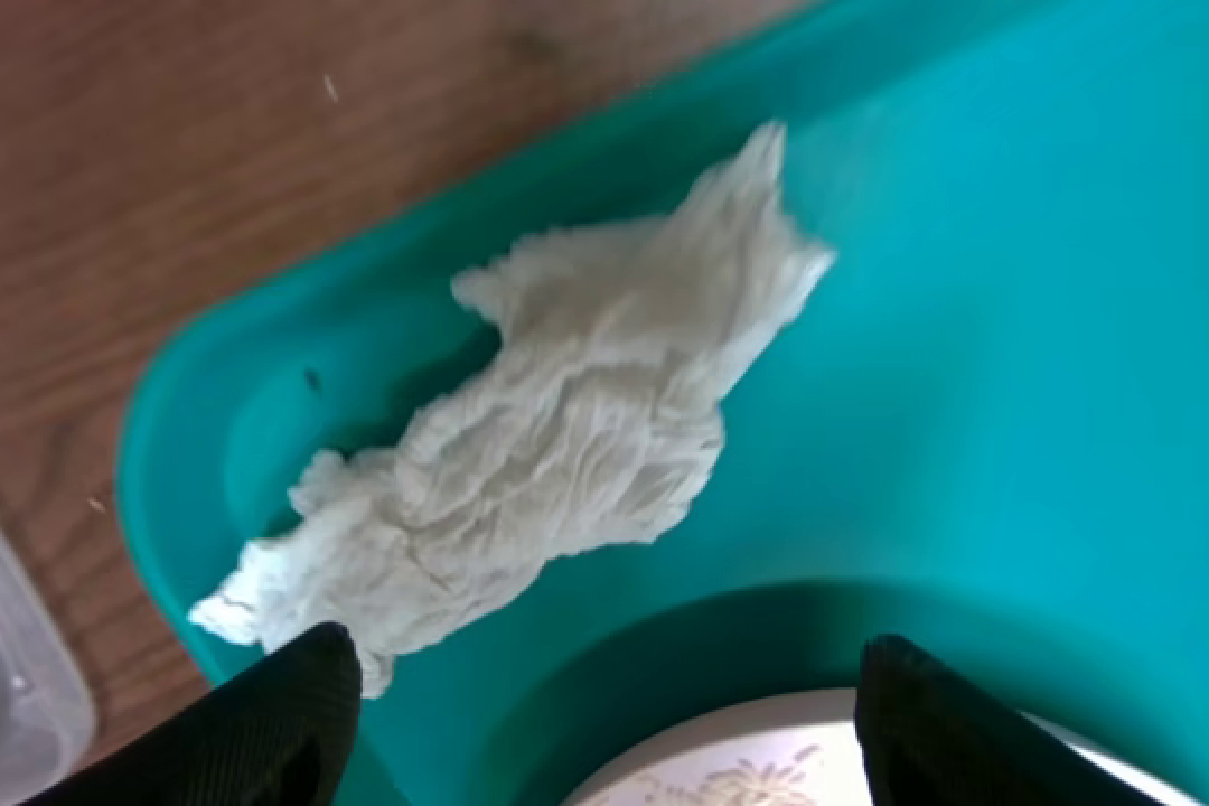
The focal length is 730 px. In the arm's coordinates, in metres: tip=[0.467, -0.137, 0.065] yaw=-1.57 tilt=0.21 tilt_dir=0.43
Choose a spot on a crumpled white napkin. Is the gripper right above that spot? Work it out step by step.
Crumpled white napkin: at (563, 415)
Spot straight below the gripper: (629, 514)
Gap right in the image ≈ -0.012 m
Gap up in the image ≈ 0.020 m
Image right, in the arm's axes = (cos(yaw), sin(yaw)) = (cos(-1.57), sin(-1.57)) = (0.001, -1.000)
Image up, in the arm's axes = (-sin(yaw), cos(yaw)) = (1.000, 0.001)
Move = gap right × image right + gap up × image up = -0.012 × (0.001, -1.000) + 0.020 × (1.000, 0.001) = (0.020, 0.012) m
Goal = tip + move = (0.467, -0.137) + (0.020, 0.012) = (0.487, -0.125) m
Length of the move = √(0.020² + 0.012²) = 0.023 m
Lined up (within 0.02 m)? 0.023 ≥ 0.02, so no
